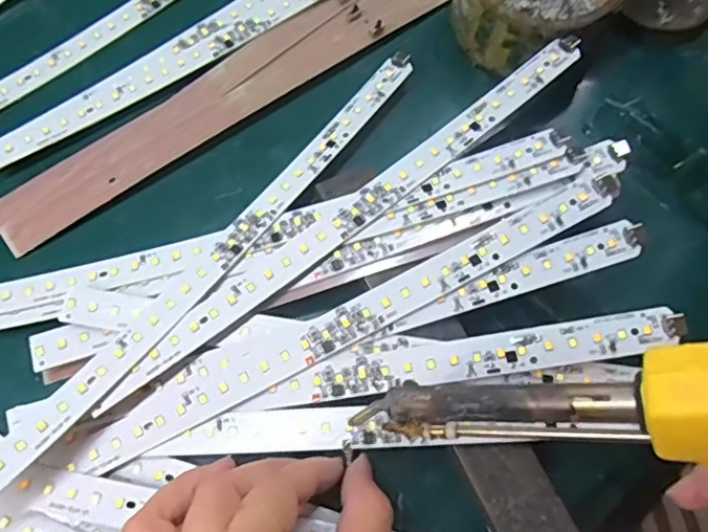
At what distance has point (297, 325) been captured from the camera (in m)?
0.267

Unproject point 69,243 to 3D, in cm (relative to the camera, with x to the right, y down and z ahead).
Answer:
(-13.9, -1.1, 29.4)

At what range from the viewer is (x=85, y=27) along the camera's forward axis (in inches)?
13.64

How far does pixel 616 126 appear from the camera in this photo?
1.077 ft

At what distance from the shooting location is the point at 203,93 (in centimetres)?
32.3

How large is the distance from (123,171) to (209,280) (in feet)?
0.263

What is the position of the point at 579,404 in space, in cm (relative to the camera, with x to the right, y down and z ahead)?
(7.1, 4.4, 19.0)

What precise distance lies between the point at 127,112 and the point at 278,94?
8.1 cm

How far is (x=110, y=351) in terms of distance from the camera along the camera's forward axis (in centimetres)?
25.9

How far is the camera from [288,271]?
0.904 feet

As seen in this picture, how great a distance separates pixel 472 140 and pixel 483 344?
3.97 inches

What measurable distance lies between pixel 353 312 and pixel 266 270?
1.75 inches

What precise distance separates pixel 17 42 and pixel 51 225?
0.398 ft

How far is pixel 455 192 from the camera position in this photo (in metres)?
0.285

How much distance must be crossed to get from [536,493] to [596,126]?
0.650ft

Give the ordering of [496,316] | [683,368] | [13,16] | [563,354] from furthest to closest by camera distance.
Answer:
[13,16]
[496,316]
[563,354]
[683,368]

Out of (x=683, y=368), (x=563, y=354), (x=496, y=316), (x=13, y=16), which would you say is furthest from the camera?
(x=13, y=16)

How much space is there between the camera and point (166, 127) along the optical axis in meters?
0.316

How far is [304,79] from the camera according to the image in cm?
32.9

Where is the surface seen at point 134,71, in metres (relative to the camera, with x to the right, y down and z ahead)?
(-0.121, -0.108, 0.333)

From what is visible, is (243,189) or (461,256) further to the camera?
(243,189)

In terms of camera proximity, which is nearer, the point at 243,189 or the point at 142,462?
the point at 142,462
